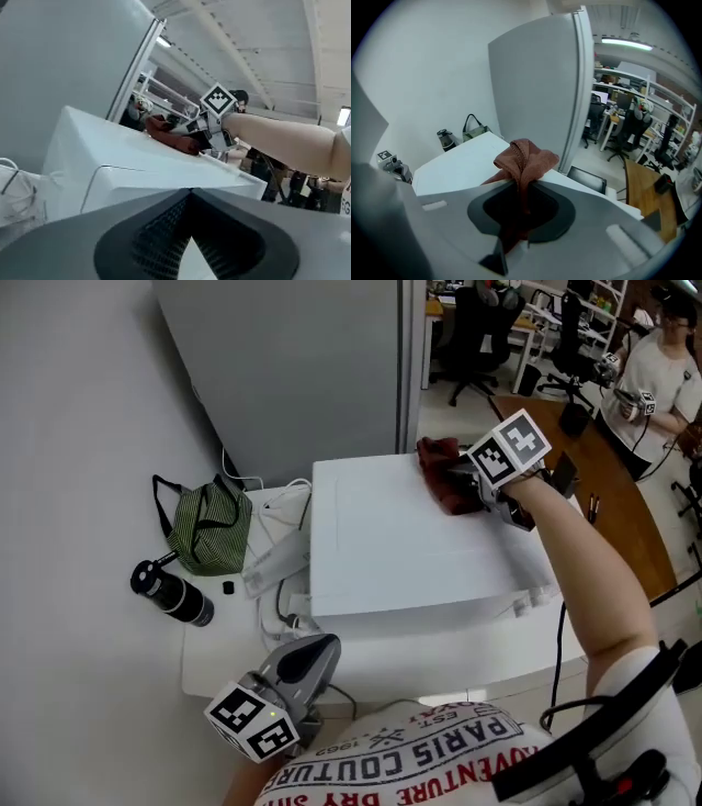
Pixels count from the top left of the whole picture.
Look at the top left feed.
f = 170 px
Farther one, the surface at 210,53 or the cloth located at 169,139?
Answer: the surface at 210,53
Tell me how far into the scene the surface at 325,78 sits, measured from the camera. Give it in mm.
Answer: 2405 millimetres
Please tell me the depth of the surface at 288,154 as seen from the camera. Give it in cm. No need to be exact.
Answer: 32 centimetres
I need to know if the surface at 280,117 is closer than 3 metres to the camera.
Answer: no
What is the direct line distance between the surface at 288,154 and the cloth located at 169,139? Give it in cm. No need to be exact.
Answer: 28 centimetres
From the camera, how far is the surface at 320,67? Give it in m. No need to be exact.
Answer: 1.97 metres
